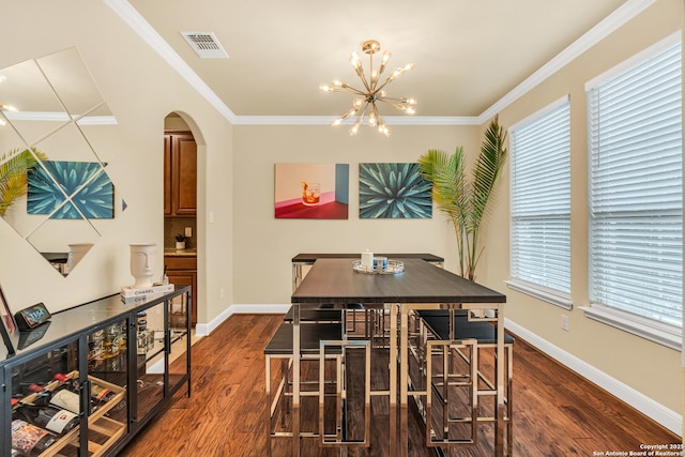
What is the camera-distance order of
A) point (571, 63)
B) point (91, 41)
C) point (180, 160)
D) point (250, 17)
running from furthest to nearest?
point (180, 160)
point (571, 63)
point (250, 17)
point (91, 41)

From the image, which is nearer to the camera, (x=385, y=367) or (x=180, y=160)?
(x=385, y=367)

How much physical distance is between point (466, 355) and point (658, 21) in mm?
2737

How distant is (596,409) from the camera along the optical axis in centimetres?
209

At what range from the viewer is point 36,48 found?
1539mm

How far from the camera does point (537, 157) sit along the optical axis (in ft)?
10.4

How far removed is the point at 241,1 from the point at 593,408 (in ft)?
11.3

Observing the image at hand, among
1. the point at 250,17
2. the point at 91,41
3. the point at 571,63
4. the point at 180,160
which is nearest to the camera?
the point at 91,41

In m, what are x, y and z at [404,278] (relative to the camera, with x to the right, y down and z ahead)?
(0.36, 0.30, 1.93)

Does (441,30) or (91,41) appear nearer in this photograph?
(91,41)

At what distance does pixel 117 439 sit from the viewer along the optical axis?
1.56 meters

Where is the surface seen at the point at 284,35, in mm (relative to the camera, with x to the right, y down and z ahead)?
(-437, -1443, 2441)

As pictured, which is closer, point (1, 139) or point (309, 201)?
point (1, 139)

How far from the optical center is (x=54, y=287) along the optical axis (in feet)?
5.37

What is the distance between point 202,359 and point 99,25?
101 inches

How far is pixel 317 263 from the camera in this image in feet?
8.38

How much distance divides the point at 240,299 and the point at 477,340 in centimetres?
341

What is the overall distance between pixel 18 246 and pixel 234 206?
2.91 m

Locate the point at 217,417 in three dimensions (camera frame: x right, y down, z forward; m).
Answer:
(-0.77, 1.18, 2.02)

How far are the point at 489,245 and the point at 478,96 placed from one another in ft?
5.80

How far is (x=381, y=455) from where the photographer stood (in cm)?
169

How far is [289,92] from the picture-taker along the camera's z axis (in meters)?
3.47

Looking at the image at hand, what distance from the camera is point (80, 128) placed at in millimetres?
1759
